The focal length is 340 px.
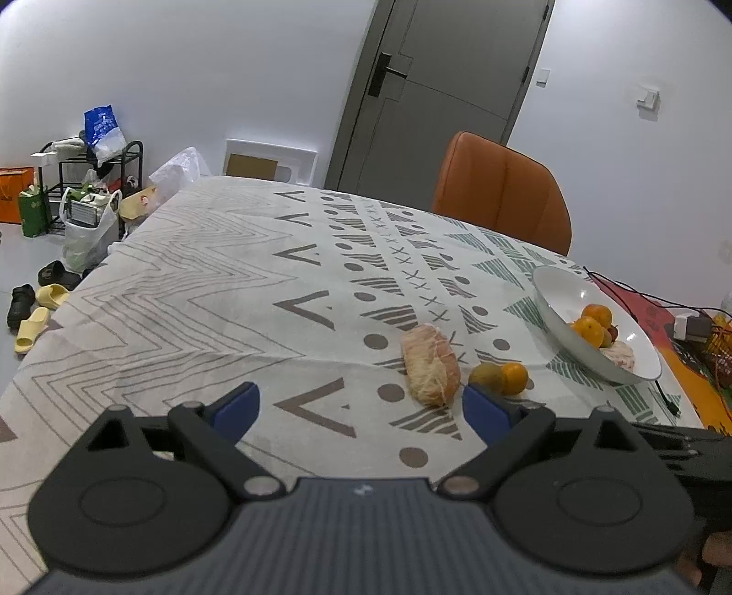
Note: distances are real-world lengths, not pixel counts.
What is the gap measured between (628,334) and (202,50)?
1846 mm

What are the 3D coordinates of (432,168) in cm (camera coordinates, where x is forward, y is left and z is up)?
(167.3, -36.9, 72.2)

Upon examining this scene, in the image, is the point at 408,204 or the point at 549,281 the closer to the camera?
the point at 549,281

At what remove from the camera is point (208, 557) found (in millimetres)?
38

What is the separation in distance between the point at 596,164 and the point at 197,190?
137.1 cm

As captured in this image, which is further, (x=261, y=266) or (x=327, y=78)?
(x=327, y=78)

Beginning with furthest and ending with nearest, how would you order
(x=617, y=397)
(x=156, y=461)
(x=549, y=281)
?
(x=549, y=281) > (x=617, y=397) > (x=156, y=461)

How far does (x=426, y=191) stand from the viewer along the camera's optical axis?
1746 millimetres

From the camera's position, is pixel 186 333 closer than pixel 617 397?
Yes

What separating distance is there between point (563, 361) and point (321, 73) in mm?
1588

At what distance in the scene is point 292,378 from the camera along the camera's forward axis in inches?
7.69

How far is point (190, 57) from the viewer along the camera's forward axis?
1.15 metres

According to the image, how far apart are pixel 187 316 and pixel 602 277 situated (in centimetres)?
81.1

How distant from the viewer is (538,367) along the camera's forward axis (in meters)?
0.27

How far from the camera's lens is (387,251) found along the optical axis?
0.37 meters

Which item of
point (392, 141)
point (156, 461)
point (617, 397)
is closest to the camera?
point (156, 461)

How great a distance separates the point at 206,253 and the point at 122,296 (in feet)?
0.30

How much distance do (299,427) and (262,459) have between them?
2.9 cm

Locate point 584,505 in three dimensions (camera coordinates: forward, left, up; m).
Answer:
(0.045, -0.042, -0.038)

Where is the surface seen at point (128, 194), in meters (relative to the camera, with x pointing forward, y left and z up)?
(1.349, 1.176, 0.556)

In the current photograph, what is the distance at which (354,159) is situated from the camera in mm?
1606

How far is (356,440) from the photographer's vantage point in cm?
17.4

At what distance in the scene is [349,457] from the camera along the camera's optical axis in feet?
0.54
